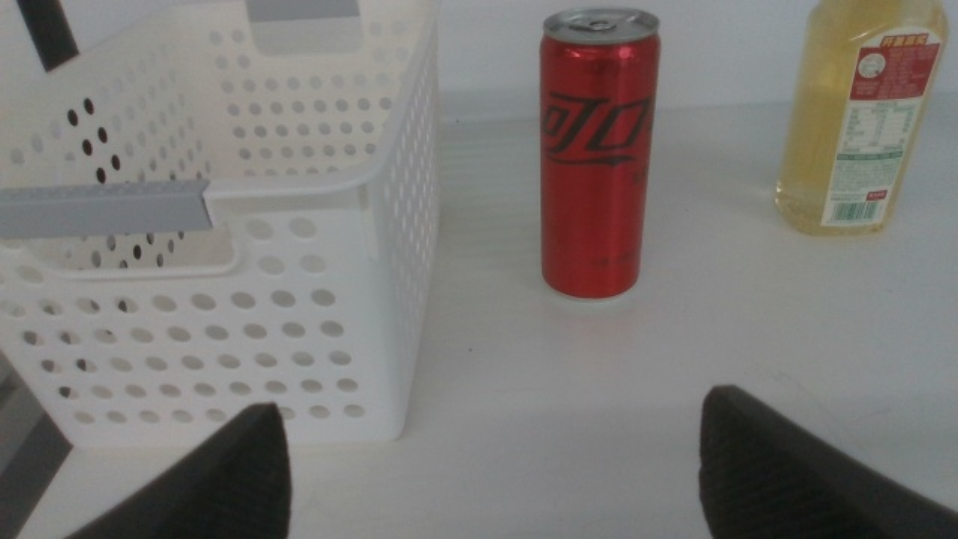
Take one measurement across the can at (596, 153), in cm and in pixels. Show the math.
Actual size ≈ 5.2 cm
Edge pixels: (541, 153), (648, 153)
Size in pixels = 648 - 541 = 107 px
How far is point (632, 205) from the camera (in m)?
0.347
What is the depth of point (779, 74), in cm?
59.6
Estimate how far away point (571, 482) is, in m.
0.277
